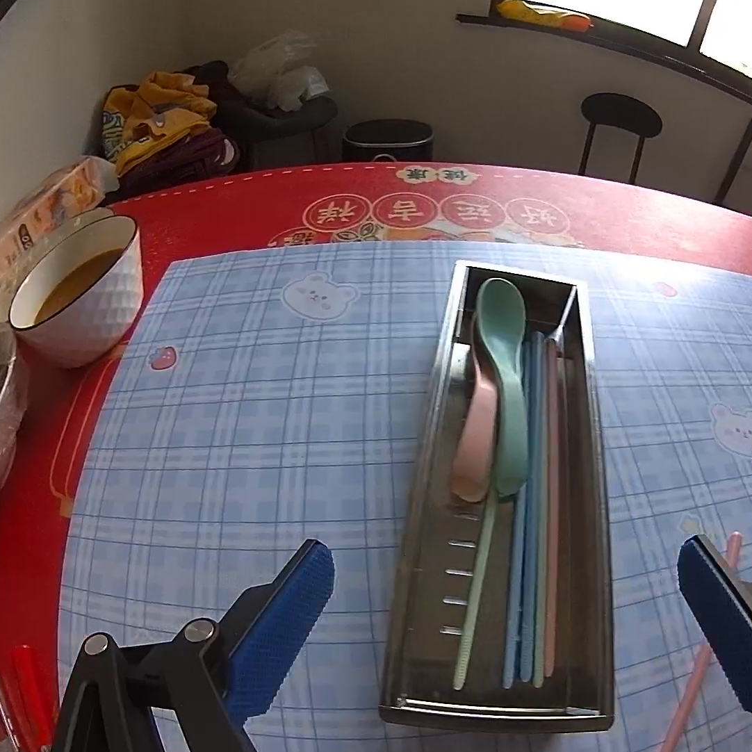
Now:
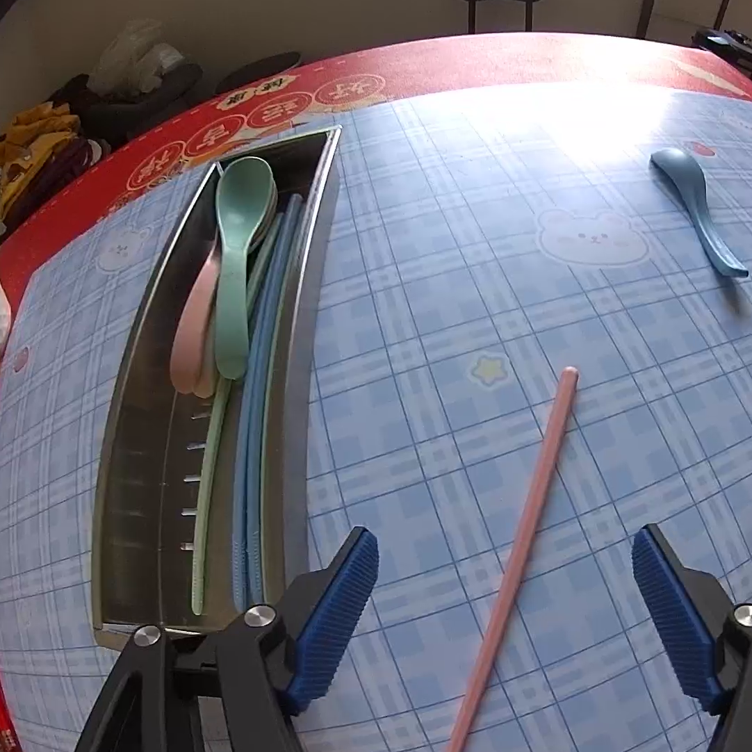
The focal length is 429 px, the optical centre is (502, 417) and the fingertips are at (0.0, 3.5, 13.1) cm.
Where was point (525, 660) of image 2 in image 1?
[700, 717]
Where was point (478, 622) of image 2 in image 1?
[677, 692]
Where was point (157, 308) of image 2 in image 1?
[444, 409]
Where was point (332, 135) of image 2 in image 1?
[576, 290]
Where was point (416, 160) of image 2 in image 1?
[620, 327]
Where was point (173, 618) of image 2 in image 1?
[421, 691]
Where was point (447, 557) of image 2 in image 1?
[664, 650]
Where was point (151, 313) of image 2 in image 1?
[441, 413]
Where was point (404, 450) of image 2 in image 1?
[640, 576]
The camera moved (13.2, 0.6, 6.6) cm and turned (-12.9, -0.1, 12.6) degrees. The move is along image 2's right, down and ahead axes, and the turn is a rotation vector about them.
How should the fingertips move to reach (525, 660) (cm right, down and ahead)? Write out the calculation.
Same point in image 1: (700, 717)
Lens distortion: too large to triangulate
Estimated depth: about 14.1 cm
Right of the camera: about 0.8 cm
Down from the camera: about 9.0 cm
From the fingertips = (right, down, depth) - fingertips = (0.8, 9.0, 14.1) - (0.0, 3.5, 13.1) = (0.8, 5.5, 1.0) cm
Between the fingers? no
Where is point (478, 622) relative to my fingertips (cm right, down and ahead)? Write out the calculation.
Same point in image 1: (677, 692)
Lens distortion: too large to triangulate
Estimated depth: about 14.7 cm
Right of the camera: about -0.9 cm
Down from the camera: about 7.7 cm
From the fingertips = (right, down, depth) - fingertips = (-0.9, 7.7, 14.7) - (0.0, 3.5, 13.1) = (-0.9, 4.2, 1.6) cm
Between the fingers? no
